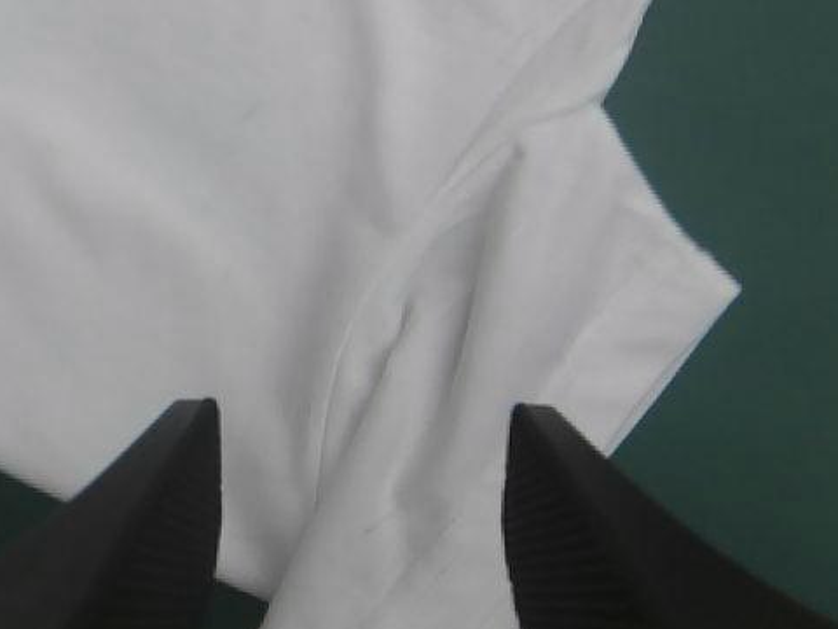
Do you know how far the fingertips are from the T-shirt located at (252, 137) (centimetres)?
14.5 cm.
